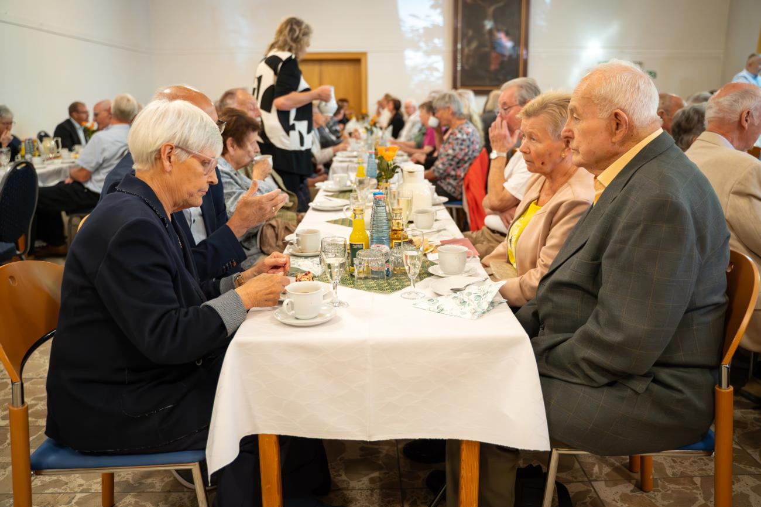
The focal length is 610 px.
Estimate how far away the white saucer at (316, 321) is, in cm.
158.0
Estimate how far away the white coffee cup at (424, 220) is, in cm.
269.9
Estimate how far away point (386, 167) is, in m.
3.30
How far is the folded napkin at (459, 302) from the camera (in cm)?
168.4
